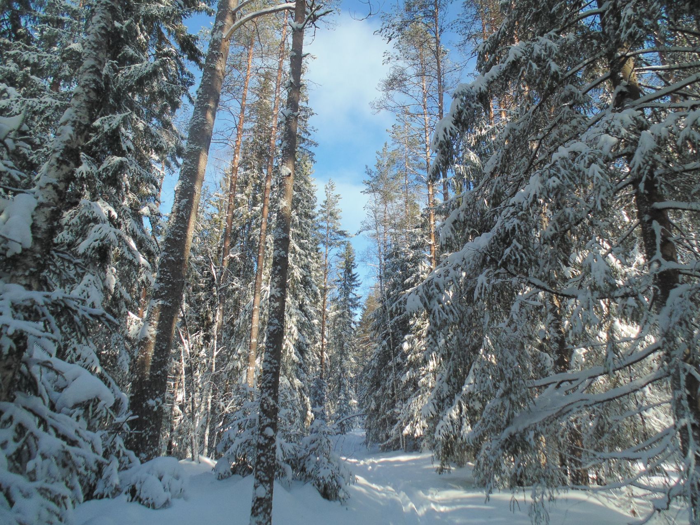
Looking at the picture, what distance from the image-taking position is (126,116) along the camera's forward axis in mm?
7016

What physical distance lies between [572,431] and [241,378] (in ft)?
32.1

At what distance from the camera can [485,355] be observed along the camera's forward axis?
424cm

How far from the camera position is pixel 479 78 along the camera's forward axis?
4930mm

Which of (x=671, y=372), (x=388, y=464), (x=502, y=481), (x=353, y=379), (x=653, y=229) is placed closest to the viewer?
(x=671, y=372)

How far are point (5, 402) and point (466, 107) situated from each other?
19.2 feet

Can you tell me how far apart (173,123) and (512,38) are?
10942mm

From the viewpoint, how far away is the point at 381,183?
805 inches

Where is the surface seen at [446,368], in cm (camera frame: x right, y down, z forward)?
(145, 159, 502)

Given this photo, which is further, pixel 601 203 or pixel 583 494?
pixel 583 494

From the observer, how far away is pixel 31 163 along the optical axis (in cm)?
394

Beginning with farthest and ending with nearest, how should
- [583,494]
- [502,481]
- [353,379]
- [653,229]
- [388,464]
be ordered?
[353,379], [388,464], [583,494], [502,481], [653,229]

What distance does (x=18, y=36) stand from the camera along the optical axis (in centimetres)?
1131

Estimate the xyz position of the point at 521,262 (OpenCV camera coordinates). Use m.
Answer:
(2.10, -0.01, 4.08)

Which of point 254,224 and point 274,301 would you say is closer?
point 274,301

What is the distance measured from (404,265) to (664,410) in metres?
13.4

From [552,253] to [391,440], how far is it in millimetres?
16075

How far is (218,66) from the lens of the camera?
6.81 meters

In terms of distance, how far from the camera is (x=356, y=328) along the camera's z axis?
3316 centimetres

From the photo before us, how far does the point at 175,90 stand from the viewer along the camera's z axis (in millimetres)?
8289

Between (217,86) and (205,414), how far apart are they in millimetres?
10347

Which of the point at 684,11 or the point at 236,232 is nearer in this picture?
the point at 684,11

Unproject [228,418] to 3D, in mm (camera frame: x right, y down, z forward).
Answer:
(-2818, 3604, 7719)
